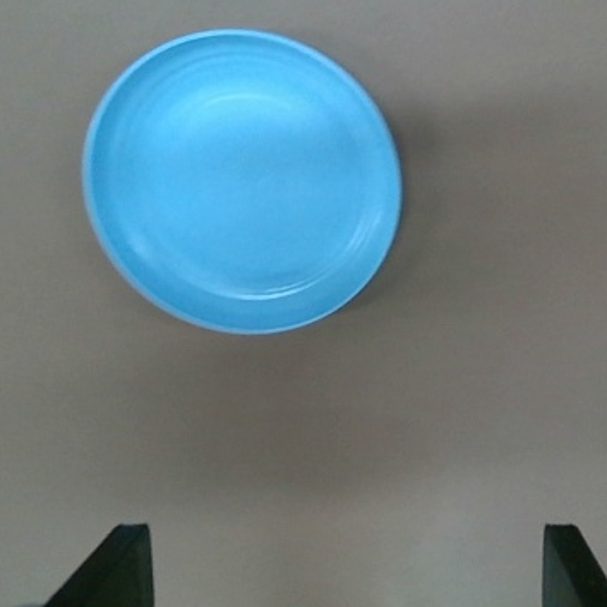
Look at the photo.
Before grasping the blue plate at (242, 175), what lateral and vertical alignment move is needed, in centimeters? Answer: Shift 8.7 centimetres to the left and 11.1 centimetres up.
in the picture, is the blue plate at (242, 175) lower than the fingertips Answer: No.
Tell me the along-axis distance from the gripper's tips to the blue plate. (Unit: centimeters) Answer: Still 28.1 centimetres.
